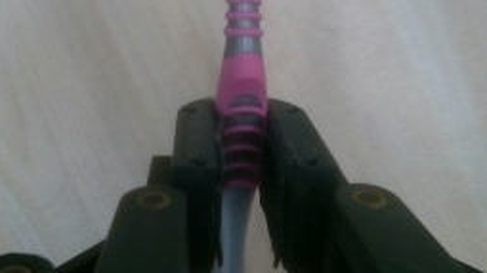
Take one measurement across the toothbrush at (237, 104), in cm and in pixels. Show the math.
Actual size ≈ 1.2 cm
Opposite edges: (216, 104), (265, 106)
Size in pixels = √((265 − 216)² + (106 − 104)²) = 49 px
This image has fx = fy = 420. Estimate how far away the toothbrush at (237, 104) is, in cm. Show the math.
Depth = focal length × actual size ÷ size in pixels = 420 × 1.2 ÷ 49 = 10.3 cm
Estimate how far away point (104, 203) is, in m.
0.148
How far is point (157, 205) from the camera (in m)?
0.070
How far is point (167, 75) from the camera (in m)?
0.138
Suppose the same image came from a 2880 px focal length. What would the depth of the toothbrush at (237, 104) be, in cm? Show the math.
Depth = focal length × actual size ÷ size in pixels = 2880 × 1.2 ÷ 49 = 70.5 cm
